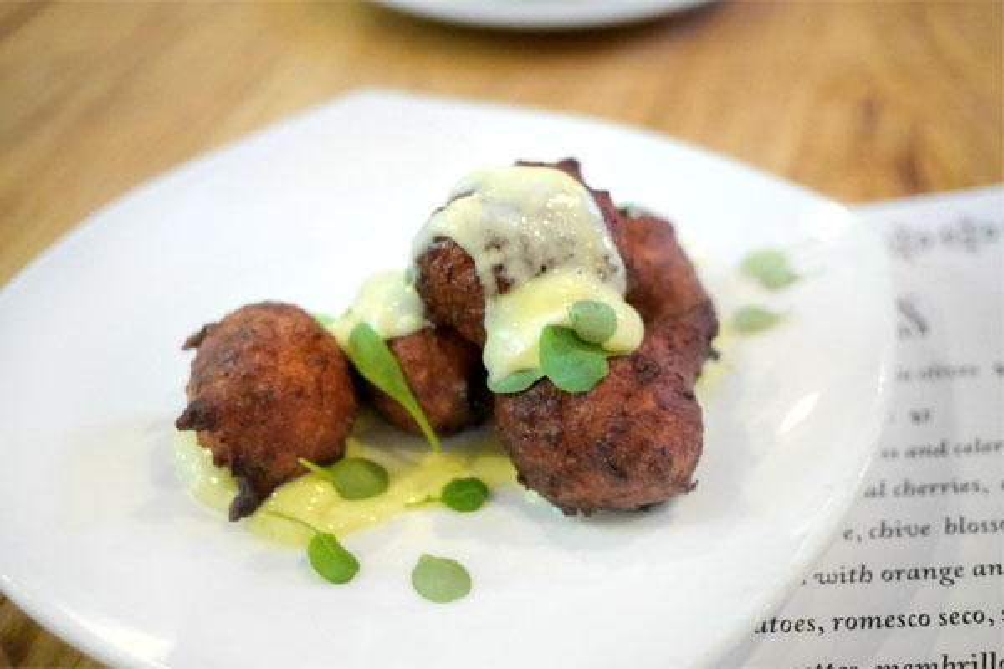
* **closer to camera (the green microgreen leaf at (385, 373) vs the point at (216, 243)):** green microgreen leaf at (385, 373)
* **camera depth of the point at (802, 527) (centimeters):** 26.5
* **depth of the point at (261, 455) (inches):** 11.0
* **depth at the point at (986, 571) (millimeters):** 282
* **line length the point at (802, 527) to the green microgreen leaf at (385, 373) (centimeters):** 9.3
